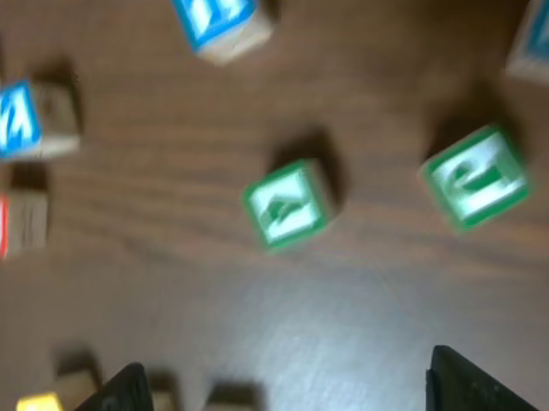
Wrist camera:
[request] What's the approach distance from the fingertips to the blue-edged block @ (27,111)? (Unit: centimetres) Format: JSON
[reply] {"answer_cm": 15.4}
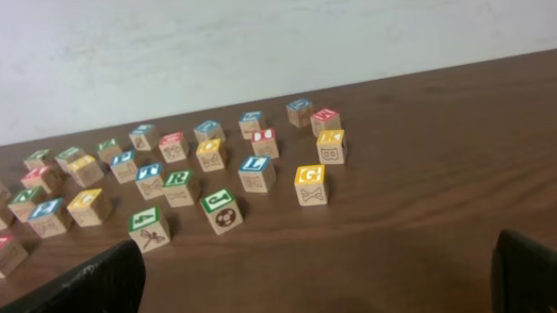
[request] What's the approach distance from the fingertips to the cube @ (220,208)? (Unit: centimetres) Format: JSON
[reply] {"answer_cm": 21.1}
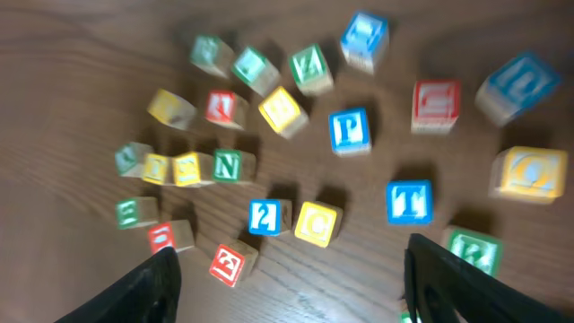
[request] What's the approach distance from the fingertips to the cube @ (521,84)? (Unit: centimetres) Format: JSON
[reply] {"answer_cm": 13.0}
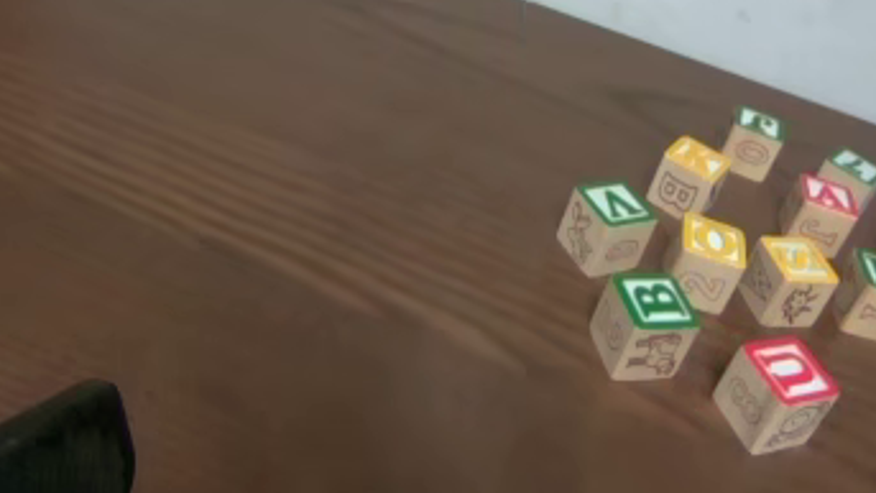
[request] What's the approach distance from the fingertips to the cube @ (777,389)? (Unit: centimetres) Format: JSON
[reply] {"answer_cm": 16.4}
